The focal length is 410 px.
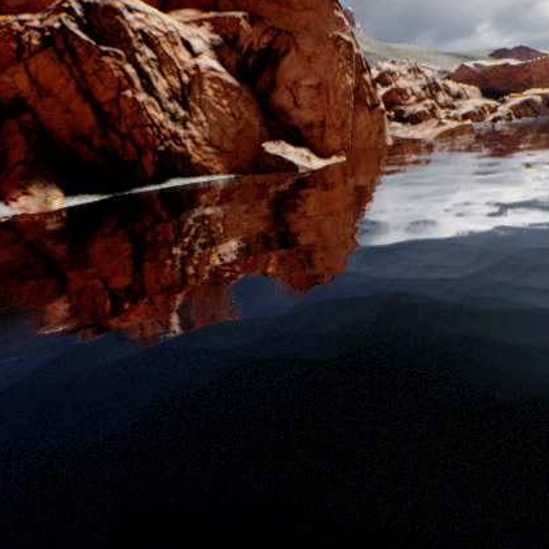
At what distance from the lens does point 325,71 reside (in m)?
50.6

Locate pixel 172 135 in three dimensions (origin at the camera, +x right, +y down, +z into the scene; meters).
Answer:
(-9.62, -13.16, 43.38)

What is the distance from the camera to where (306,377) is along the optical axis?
10.6 meters

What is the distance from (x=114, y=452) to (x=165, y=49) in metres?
43.5

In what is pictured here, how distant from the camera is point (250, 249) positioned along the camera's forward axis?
2137cm

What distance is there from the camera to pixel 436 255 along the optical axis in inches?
703

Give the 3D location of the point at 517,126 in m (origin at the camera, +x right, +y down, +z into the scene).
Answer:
(42.23, -25.46, 71.84)

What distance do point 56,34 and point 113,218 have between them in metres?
19.7

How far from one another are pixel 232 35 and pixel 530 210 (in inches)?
1534

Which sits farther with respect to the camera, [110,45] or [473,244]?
[110,45]

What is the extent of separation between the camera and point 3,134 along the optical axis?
4046cm

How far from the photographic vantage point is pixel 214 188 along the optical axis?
39.0 metres

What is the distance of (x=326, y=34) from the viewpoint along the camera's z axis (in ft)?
168

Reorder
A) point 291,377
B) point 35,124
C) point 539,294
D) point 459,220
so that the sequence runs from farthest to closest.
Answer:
point 35,124 → point 459,220 → point 539,294 → point 291,377

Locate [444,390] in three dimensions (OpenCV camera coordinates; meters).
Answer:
(4.12, 2.80, 9.41)

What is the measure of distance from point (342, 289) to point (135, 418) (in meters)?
8.67

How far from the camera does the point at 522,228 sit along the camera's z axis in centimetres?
2019

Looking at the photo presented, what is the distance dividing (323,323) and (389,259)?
6.26 meters

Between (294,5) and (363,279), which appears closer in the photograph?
(363,279)

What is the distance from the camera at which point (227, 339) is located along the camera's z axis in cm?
1295

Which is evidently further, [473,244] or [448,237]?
[448,237]

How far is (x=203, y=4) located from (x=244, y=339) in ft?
176

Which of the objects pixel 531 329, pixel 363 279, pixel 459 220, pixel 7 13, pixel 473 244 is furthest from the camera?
pixel 7 13
